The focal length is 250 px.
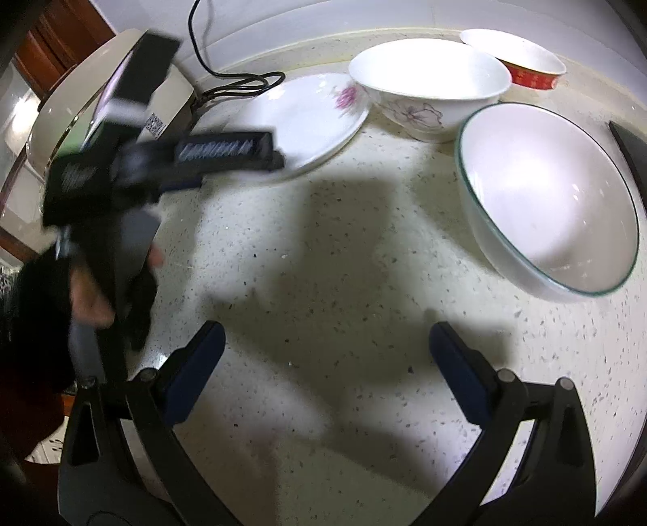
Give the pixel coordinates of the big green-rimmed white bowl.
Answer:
[550,194]

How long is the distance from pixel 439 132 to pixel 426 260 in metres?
0.080

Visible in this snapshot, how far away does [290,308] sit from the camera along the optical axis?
0.132 m

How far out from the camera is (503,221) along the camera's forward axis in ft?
0.367

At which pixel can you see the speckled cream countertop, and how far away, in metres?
[323, 283], 0.132 metres

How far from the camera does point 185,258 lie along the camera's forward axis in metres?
0.181

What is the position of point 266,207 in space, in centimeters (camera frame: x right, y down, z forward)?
(-4.3, -3.5, 17.3)

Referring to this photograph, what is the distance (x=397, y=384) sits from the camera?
9.8cm

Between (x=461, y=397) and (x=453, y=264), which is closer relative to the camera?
(x=461, y=397)

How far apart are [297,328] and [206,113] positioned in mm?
384

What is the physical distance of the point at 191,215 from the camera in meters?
0.206

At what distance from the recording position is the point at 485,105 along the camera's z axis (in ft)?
0.294

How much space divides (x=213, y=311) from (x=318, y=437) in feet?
0.330

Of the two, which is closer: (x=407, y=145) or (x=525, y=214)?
(x=525, y=214)

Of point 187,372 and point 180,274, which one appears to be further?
point 180,274

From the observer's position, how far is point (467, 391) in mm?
66

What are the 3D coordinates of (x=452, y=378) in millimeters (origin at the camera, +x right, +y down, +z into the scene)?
(48, 46, 78)

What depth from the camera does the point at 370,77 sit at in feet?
0.477

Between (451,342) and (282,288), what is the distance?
3.68 inches
